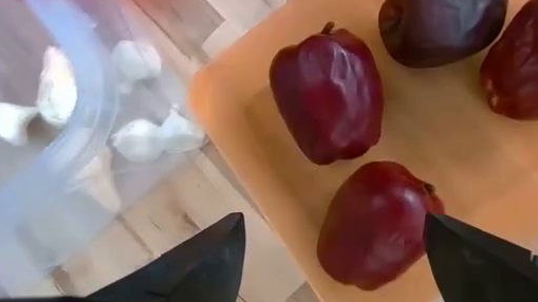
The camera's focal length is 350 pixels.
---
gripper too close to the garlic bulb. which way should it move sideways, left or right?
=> right
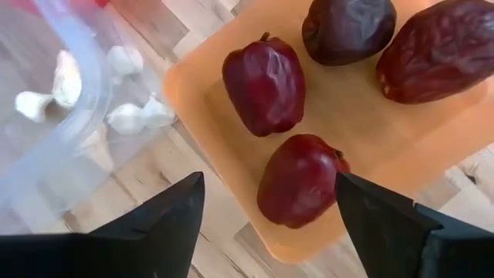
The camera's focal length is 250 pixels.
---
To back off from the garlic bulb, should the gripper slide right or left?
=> right
